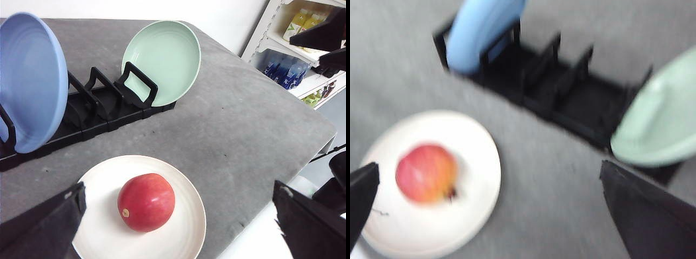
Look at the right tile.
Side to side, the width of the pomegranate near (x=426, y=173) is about 7.3 cm.
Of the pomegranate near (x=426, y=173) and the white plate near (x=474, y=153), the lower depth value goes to the pomegranate.
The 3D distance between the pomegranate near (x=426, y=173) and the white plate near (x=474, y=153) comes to 10.7 cm.
